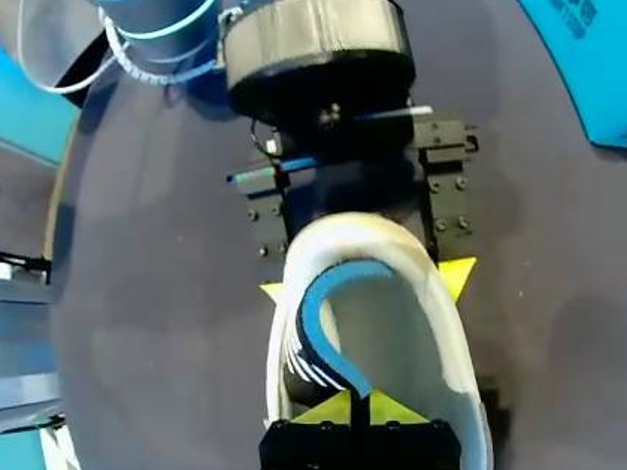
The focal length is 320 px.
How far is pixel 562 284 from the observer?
169 millimetres

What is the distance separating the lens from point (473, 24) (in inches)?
9.21

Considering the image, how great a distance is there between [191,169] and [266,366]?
0.19m

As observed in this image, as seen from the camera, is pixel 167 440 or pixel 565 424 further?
pixel 167 440

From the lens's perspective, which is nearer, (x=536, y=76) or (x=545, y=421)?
(x=545, y=421)

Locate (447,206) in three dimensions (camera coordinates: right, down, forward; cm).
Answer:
(6.6, -1.6, 14.8)

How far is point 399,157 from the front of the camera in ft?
0.73

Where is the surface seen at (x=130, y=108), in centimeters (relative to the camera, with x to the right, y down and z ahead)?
(-24.6, -17.3, 34.2)

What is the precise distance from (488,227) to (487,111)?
0.10 meters

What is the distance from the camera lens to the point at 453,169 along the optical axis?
0.15 m

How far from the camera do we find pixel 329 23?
7.4 centimetres

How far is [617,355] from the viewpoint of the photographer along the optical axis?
0.14 metres

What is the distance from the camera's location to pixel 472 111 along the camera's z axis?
21.5 cm

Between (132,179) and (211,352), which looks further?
(132,179)

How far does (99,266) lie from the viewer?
0.30m

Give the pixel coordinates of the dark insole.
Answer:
(311, 330)

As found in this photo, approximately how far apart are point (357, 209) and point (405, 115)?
9.4 centimetres

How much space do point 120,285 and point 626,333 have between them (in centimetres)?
46.1
